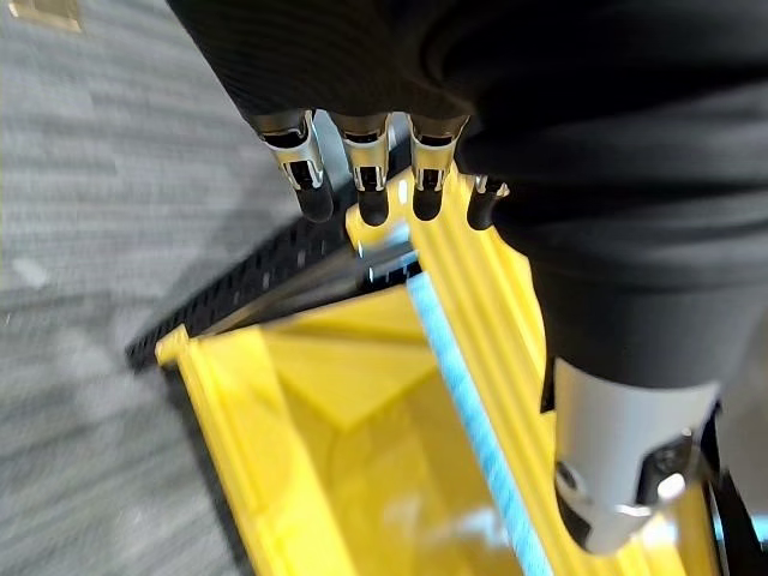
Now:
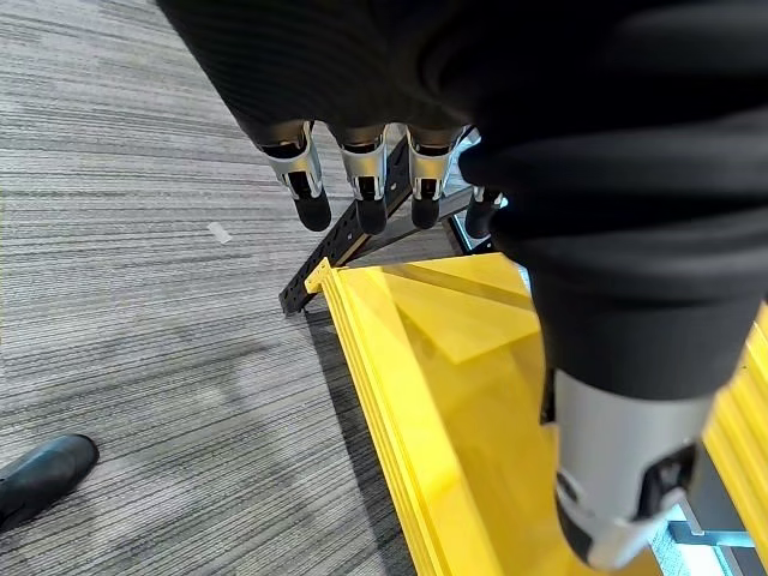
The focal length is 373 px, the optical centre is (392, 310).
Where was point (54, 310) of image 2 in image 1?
out of view
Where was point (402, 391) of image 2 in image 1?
[281, 480]
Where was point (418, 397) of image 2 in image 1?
[299, 482]
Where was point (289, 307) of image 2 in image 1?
[139, 366]
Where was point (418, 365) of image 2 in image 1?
[300, 442]
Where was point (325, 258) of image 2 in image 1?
[183, 326]
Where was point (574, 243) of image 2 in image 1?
on the gripper
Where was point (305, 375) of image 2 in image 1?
[162, 445]
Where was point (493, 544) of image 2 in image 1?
out of view
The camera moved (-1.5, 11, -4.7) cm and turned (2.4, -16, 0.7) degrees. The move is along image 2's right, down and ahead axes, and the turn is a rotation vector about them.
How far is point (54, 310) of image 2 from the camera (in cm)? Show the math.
Match in image 1: out of view, so can't triangulate
Depth by eye ≈ 50.7 cm
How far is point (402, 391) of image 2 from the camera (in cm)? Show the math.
Match in image 1: (281, 480)
Lens distortion: small
Corrected for the turn = (281, 480) rotated by (-2.4, 16, -0.7) degrees = (389, 492)
Disparity in y = 492 - 391 = 101 px
Pixels from centre = 492 - 310 = 182 px
Depth = (focal length * move down - pixels from centre * move ahead) / disparity = (373 * 11 - 182 * (-4.7)) / 101 = (4103 - (-855.4)) / 101 = 4958.4 / 101 = 49.1 cm
